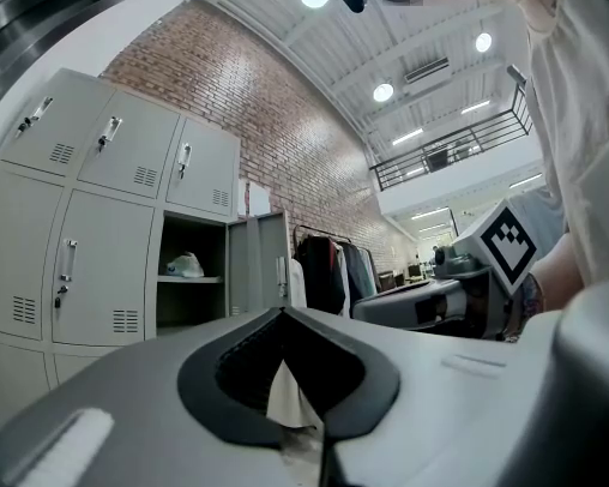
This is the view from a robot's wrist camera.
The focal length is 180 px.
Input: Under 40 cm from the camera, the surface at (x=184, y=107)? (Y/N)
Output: N.
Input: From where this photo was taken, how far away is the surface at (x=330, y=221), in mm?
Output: ~2284 mm.
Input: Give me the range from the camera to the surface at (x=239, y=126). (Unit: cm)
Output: ~133.5 cm.
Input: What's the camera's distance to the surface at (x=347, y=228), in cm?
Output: ~267.5 cm.
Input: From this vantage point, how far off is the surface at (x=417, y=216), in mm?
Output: ~5150 mm.
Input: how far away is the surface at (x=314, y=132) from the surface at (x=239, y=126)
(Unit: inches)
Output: ~63.5 in.
